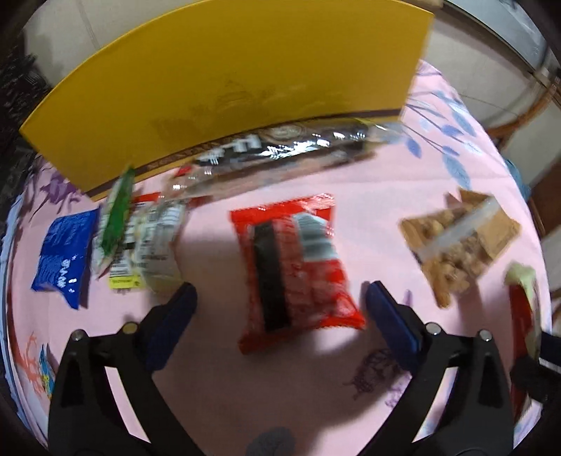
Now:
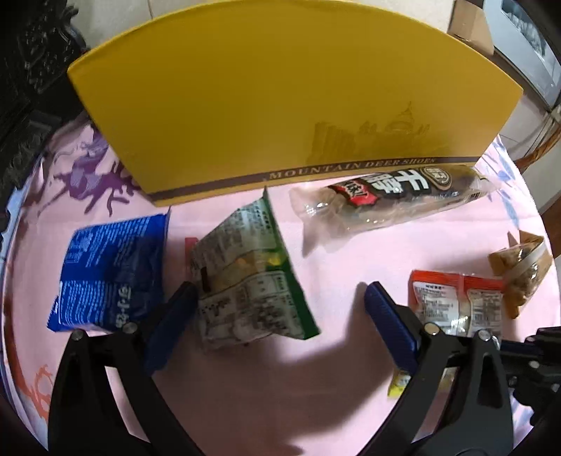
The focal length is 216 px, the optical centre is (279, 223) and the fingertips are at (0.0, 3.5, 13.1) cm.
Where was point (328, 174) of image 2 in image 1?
[194, 156]
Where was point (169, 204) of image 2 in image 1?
[99, 198]
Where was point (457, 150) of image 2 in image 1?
[355, 105]
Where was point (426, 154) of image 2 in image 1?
[297, 116]
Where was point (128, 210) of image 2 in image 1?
[79, 206]
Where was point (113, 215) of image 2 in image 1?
[71, 210]
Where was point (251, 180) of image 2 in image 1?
[139, 172]
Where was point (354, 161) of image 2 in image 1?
[208, 140]
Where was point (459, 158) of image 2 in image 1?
[361, 113]
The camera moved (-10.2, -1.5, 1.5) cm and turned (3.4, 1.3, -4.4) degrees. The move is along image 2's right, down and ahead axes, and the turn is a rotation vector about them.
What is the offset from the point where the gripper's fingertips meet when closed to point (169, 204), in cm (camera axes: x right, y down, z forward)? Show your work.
Same point in image 1: (99, 198)
Lens distortion: too large to triangulate
Depth ≈ 14.1 cm
Right of the camera ≈ -7.9 cm
Down from the camera ≈ -1.3 cm
From the fingertips = (right, down, depth) − fingertips = (-7.9, -1.3, 14.1) − (0.0, 3.5, 13.1) = (-7.9, -4.8, 1.0) cm
If I closed now, would that point be between the fingertips? no
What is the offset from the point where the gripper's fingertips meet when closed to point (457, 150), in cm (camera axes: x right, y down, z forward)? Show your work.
Same point in image 1: (355, 105)
Lens distortion: too large to triangulate
Depth ≈ 13.6 cm
Right of the camera ≈ 15.9 cm
Down from the camera ≈ -6.5 cm
From the fingertips = (right, down, depth) − fingertips = (15.9, -6.5, 13.6) − (0.0, 3.5, 13.1) = (15.9, -10.0, 0.5) cm
If I closed now, would that point be between the fingertips? no
